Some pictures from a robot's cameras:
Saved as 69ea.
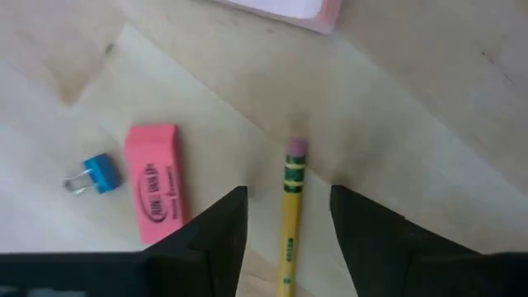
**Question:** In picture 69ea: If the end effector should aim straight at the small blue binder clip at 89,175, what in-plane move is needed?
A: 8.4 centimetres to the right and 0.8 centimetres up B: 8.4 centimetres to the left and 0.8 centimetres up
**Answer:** B: 8.4 centimetres to the left and 0.8 centimetres up

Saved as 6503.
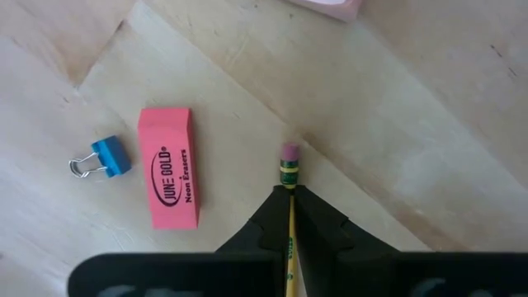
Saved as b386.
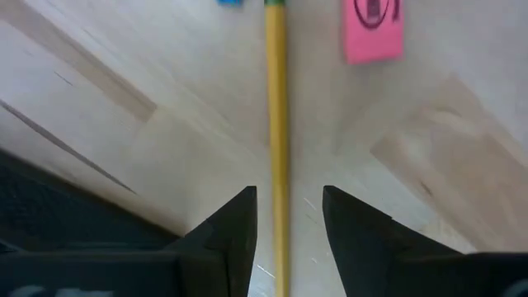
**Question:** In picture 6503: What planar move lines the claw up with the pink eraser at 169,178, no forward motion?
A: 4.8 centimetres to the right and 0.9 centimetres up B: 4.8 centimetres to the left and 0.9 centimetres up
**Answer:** B: 4.8 centimetres to the left and 0.9 centimetres up

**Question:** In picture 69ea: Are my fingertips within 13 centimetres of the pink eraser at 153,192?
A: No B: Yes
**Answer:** B: Yes

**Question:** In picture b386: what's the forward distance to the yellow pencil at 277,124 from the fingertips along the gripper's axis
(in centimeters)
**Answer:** 0.8 centimetres

